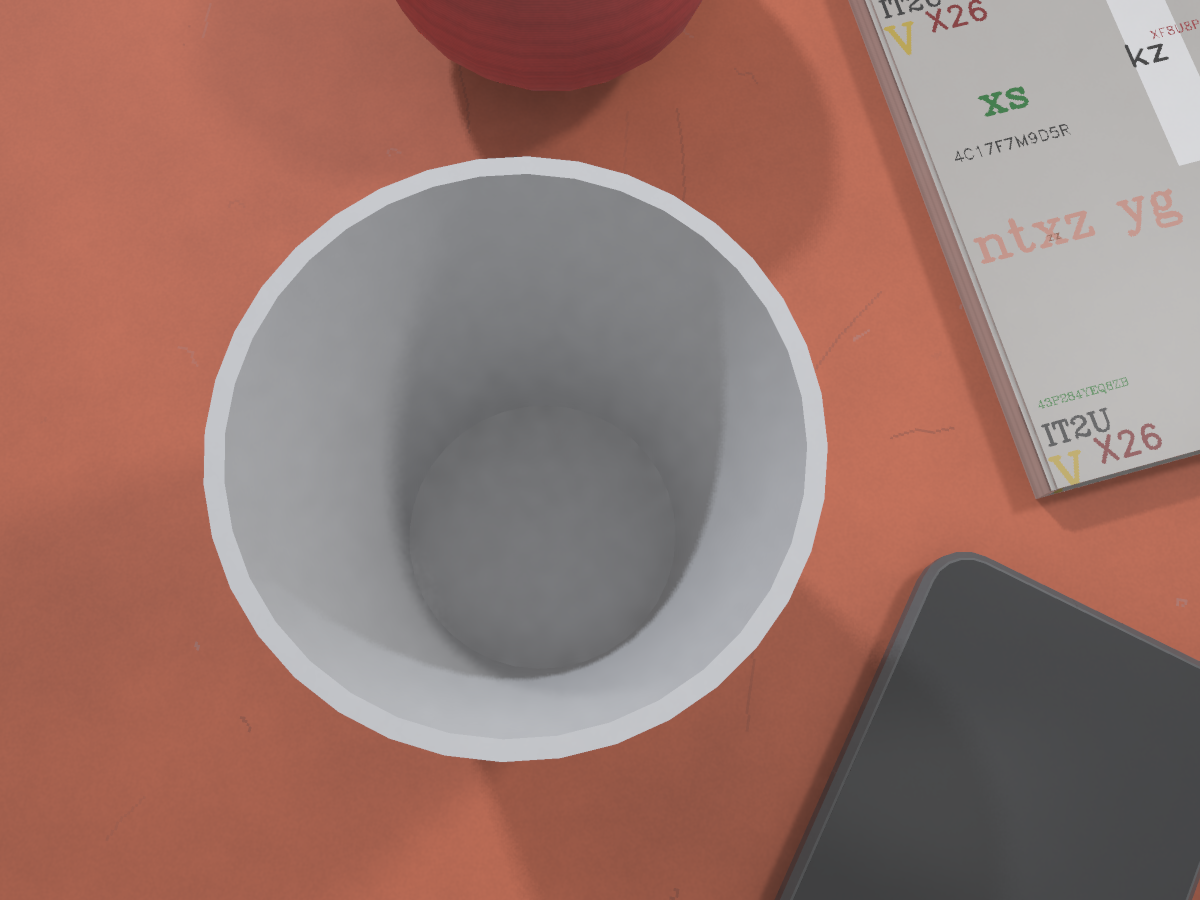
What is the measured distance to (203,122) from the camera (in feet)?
0.89

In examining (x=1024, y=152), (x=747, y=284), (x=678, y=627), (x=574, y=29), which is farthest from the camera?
(x=1024, y=152)

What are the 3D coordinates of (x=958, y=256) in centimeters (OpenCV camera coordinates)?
(8.2, -4.4, 25.5)

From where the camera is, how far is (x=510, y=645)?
0.24 meters

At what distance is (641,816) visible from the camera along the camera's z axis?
0.23m

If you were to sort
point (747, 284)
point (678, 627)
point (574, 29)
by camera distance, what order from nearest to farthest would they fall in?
point (747, 284) < point (678, 627) < point (574, 29)

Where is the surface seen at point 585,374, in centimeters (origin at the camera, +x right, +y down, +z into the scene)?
(-0.3, -1.6, 23.2)

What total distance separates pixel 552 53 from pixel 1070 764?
0.18 m

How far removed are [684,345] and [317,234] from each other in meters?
0.07

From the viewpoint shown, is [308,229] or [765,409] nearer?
[765,409]

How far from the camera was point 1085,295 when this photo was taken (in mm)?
249

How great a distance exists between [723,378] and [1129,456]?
0.345 feet

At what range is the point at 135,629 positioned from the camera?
241 mm

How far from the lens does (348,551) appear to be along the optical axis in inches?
8.02

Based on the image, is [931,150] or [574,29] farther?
[931,150]

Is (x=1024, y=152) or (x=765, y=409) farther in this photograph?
(x=1024, y=152)

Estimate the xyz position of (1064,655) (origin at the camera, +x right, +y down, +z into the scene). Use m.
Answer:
(0.097, 0.043, 0.232)

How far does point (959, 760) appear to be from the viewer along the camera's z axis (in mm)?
226

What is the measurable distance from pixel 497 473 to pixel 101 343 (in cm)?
9.8

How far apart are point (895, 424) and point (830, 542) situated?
1.24 inches

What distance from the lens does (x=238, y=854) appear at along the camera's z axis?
23.0 cm

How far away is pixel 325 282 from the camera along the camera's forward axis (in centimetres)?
17.6

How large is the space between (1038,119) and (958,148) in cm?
2.1
